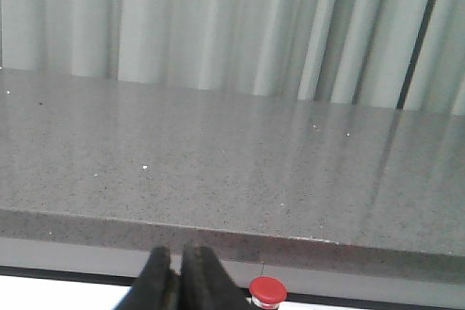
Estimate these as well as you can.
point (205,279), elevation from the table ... 31.5 cm.
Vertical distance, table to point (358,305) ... 0.0 cm.
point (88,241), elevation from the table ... 5.9 cm.
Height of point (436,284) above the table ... 4.7 cm.
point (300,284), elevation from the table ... 2.1 cm.
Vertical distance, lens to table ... 37.8 cm.
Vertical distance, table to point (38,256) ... 2.7 cm.
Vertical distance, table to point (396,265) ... 7.2 cm.
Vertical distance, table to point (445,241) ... 9.4 cm.
